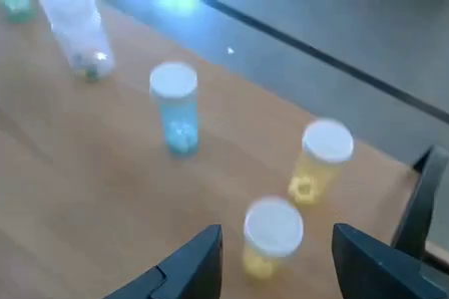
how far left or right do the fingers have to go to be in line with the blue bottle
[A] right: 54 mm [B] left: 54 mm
[B] left: 54 mm

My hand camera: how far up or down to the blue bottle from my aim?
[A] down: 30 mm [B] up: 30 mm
[B] up: 30 mm

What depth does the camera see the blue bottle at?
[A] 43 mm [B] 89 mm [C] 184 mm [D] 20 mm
[C] 184 mm

